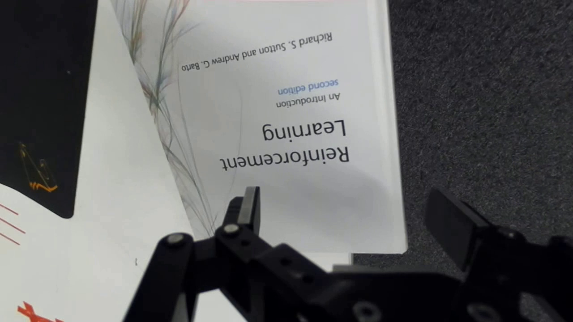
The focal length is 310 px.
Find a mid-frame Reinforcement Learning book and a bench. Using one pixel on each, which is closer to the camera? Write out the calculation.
Mid-frame Reinforcement Learning book: at (286, 112), depth ≈ 21.1 cm
Bench: at (103, 264), depth ≈ 40.8 cm
Comparison: 21.1 < 40.8
Closer: mid-frame Reinforcement Learning book
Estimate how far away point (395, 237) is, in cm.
22.4
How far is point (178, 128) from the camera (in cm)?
24.2
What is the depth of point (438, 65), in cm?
86.2
